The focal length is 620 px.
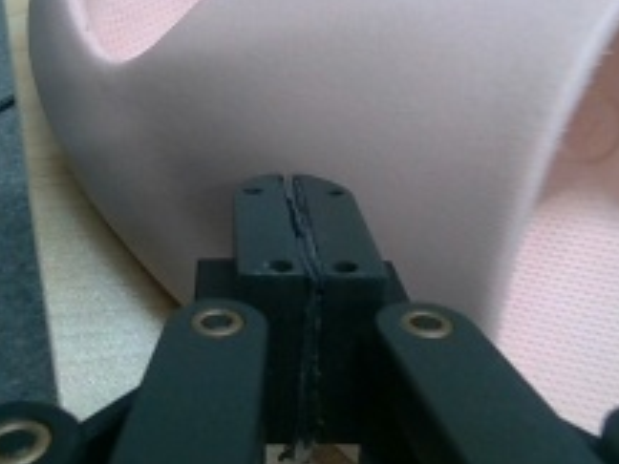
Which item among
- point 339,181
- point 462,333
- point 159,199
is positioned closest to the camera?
point 462,333

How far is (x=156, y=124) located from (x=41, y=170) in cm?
3.9

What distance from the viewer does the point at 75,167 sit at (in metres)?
0.15

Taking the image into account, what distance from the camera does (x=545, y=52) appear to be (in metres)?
0.11

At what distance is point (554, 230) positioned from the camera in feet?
0.59

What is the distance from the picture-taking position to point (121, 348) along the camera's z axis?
13.7 cm

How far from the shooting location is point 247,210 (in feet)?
0.32

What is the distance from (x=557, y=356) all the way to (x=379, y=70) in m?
0.09

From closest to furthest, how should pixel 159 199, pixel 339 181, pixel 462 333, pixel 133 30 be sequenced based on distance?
pixel 462 333 → pixel 339 181 → pixel 159 199 → pixel 133 30

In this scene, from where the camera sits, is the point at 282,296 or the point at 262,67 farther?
the point at 262,67

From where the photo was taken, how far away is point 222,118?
0.13 meters

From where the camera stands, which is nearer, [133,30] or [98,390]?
[98,390]

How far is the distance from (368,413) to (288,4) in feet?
0.28

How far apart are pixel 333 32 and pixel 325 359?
6.9cm

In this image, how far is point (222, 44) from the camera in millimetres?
129

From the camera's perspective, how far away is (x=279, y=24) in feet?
0.41

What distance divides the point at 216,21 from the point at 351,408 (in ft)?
0.28

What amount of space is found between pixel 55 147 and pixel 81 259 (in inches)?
1.28

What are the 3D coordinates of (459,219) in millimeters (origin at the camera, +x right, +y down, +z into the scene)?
(27, -2, 115)

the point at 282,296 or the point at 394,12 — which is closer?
the point at 282,296

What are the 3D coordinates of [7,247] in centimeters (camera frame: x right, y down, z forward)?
(-41.3, 2.1, 81.1)

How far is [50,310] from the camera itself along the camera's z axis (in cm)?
13.7

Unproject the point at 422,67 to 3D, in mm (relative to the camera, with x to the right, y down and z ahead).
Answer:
(21, -31, 118)
